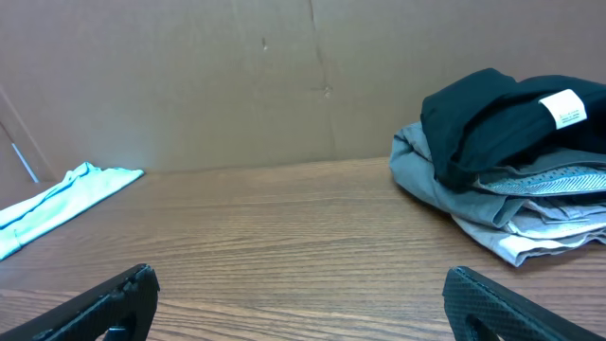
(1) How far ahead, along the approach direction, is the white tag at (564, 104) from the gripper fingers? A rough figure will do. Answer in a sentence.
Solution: The along-axis distance from the fingertips to the white tag at (564, 104) works out to 21 cm.
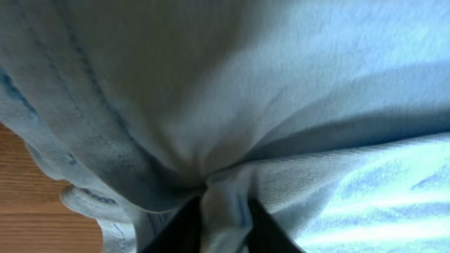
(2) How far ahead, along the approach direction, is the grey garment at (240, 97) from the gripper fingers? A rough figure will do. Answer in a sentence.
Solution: The along-axis distance from the fingertips to the grey garment at (240, 97) works out to 1 cm.
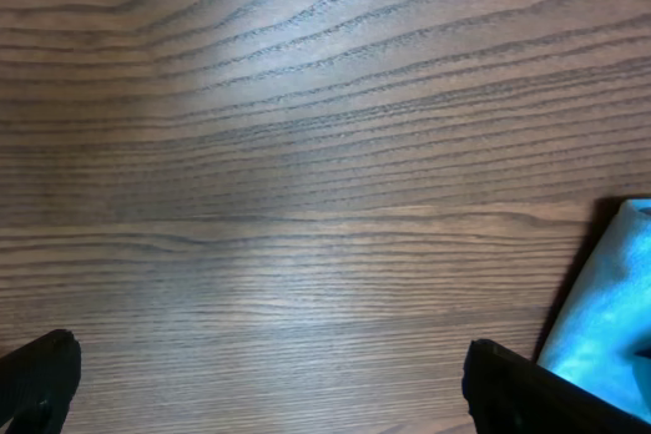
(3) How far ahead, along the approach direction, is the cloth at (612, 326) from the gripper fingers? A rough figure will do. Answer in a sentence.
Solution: The along-axis distance from the fingertips to the cloth at (612, 326) works out to 13 cm.
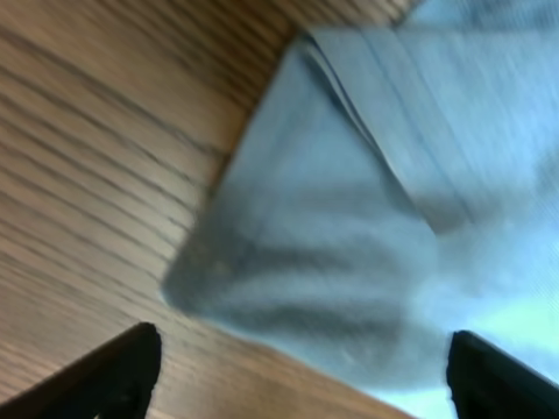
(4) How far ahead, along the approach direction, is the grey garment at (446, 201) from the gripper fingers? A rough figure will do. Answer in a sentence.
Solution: The along-axis distance from the fingertips to the grey garment at (446, 201) works out to 3 cm.
